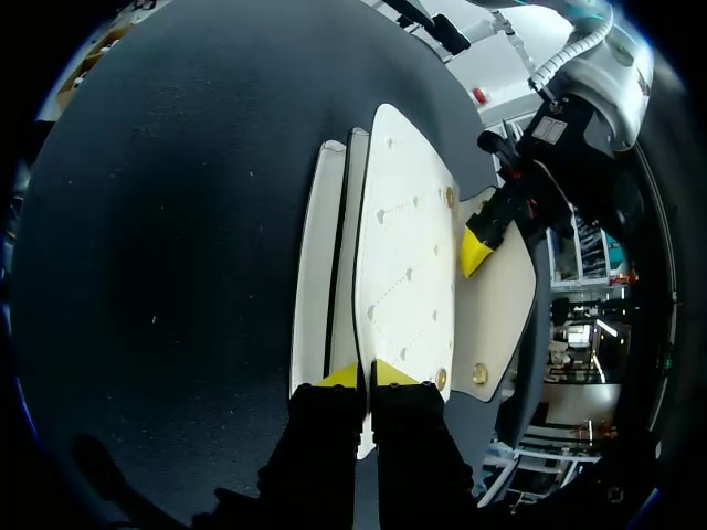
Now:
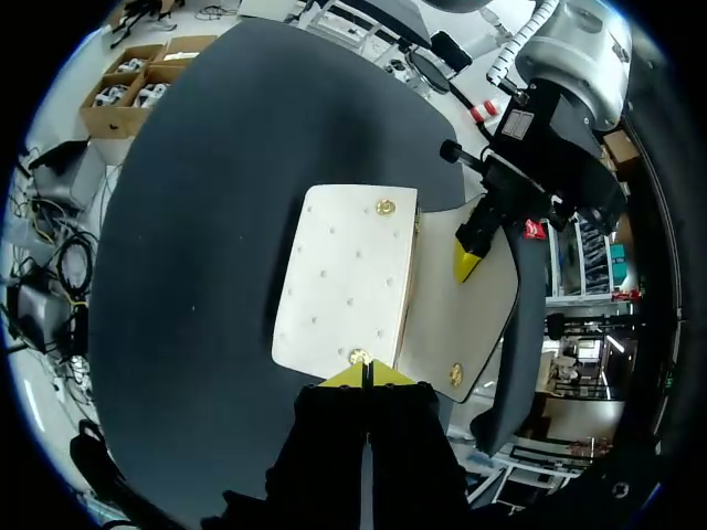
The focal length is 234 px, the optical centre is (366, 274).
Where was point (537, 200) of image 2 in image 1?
moved
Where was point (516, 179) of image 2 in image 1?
moved
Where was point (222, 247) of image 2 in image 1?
[213, 193]
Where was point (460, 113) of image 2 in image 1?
hidden
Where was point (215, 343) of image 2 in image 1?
[207, 392]
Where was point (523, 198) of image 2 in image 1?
moved
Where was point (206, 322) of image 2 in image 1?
[181, 351]
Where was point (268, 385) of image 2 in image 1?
hidden
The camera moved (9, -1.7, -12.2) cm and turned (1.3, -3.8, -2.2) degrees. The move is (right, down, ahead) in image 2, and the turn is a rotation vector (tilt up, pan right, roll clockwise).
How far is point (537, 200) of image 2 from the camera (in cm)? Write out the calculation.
Match in image 1: it moved, so can't triangulate
Depth ≈ 13.5 cm
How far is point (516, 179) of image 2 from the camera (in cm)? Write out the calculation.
Match in image 1: it moved, so can't triangulate
Depth ≈ 13.0 cm
